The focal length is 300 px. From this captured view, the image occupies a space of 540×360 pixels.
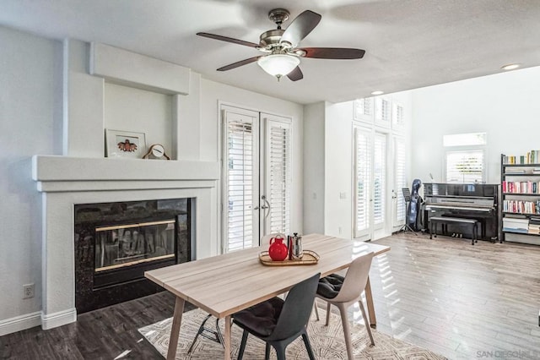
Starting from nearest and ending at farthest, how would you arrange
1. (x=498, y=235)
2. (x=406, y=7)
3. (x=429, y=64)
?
(x=406, y=7) < (x=429, y=64) < (x=498, y=235)

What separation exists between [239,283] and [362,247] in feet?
4.55

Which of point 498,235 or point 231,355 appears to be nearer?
point 231,355

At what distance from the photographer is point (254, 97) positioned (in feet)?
15.0

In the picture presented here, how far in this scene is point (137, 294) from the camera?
333 centimetres

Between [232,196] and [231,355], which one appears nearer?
[231,355]

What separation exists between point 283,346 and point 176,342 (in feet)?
2.61

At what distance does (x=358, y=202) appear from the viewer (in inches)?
233

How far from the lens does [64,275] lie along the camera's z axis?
277 centimetres

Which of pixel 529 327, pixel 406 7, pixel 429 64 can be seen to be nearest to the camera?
pixel 406 7

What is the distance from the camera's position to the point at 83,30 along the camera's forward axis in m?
2.64

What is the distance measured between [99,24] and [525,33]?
143 inches

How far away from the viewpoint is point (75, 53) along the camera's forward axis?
285cm

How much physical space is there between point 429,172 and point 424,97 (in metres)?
1.89

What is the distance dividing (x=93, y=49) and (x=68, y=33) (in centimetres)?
22

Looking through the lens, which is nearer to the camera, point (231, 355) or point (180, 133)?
point (231, 355)

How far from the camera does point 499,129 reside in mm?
6508

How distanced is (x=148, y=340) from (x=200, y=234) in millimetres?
1428

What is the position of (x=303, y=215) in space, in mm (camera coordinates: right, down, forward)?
(596, 641, 5418)

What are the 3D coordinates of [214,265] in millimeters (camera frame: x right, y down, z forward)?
(-403, 625, 2213)

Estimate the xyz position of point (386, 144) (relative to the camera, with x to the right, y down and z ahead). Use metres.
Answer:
(2.64, -0.82, 6.90)

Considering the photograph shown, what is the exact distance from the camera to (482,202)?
21.5ft

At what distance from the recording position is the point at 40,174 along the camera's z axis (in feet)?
8.36
